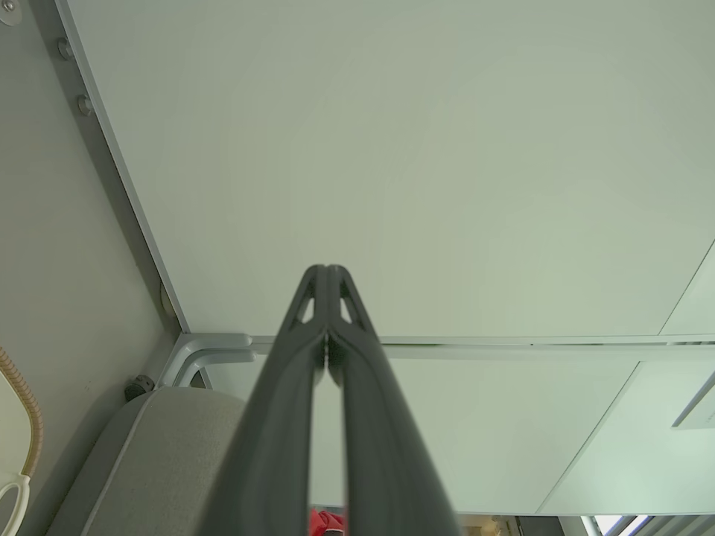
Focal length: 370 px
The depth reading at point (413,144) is 0.662 meters.
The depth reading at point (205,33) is 0.565 meters.
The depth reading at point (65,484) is 0.548 meters.
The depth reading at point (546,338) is 0.895 meters.
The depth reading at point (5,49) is 0.506 meters.
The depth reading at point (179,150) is 0.652 meters.
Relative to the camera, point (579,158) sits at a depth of 0.668 meters.
